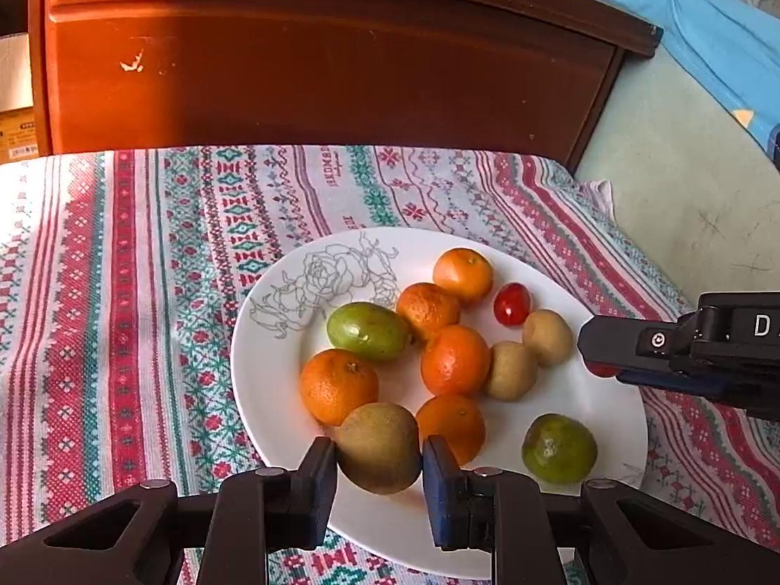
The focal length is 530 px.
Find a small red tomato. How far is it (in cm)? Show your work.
Pixel: (512, 304)
Endpoints: (512, 282), (512, 327)
Size in pixels = 327 - 282 = 45 px
True size: about 2.5 cm
Depth = focal length * true size / size in pixels = 530 * 2.5 / 45 = 29.4 cm
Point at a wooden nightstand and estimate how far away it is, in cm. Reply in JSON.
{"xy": [313, 55], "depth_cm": 31.4}
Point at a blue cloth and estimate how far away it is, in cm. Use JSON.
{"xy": [769, 68], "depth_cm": 26.2}
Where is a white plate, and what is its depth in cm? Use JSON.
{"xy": [284, 372], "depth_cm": 21.9}
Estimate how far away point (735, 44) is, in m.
0.283
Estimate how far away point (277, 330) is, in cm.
23.3
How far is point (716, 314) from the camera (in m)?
0.123
